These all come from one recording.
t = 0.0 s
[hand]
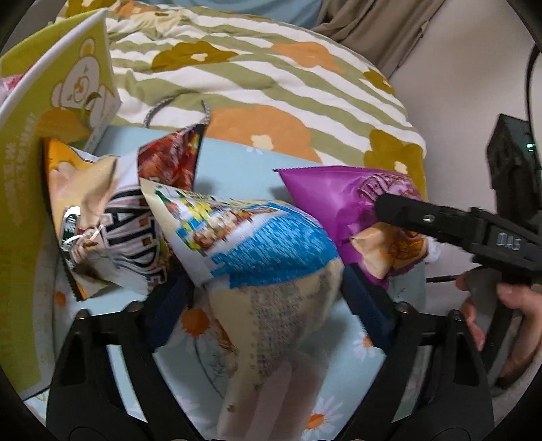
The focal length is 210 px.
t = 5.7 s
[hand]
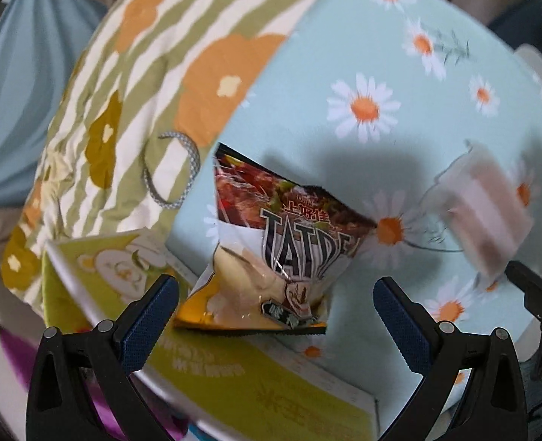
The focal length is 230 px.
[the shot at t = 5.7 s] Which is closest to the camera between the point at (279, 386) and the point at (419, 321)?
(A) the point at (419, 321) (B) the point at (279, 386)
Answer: A
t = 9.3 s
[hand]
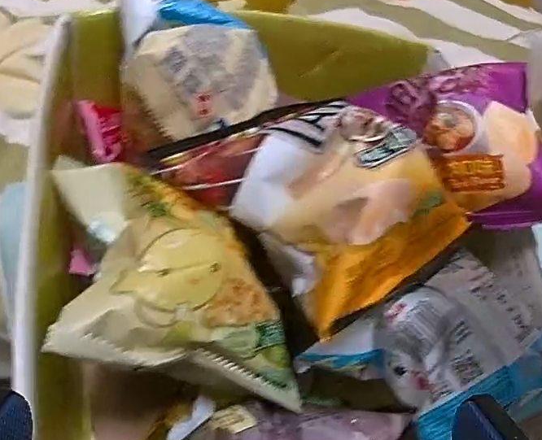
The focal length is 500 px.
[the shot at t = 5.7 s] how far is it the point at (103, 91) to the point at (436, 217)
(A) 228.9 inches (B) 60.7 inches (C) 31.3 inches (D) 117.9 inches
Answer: C
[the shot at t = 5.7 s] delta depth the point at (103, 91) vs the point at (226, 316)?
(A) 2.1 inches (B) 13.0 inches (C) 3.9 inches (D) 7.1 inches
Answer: B
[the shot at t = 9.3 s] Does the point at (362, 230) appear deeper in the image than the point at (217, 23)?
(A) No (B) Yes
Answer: A
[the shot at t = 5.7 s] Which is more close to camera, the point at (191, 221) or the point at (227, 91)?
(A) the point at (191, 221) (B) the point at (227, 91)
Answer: A
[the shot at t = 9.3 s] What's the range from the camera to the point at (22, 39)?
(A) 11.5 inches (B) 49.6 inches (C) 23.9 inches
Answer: C
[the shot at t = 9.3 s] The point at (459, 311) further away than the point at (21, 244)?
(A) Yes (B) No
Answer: A
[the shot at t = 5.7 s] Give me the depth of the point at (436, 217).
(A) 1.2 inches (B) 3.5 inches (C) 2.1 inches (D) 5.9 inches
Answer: D
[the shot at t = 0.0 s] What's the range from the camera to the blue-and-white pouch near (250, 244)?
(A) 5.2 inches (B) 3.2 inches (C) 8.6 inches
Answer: B
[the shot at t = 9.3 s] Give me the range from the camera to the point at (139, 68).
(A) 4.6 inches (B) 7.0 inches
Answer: B
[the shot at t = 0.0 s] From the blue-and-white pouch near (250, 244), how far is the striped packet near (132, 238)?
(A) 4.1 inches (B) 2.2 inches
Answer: B
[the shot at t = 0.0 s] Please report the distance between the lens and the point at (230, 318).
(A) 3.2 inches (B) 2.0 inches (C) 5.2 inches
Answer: A
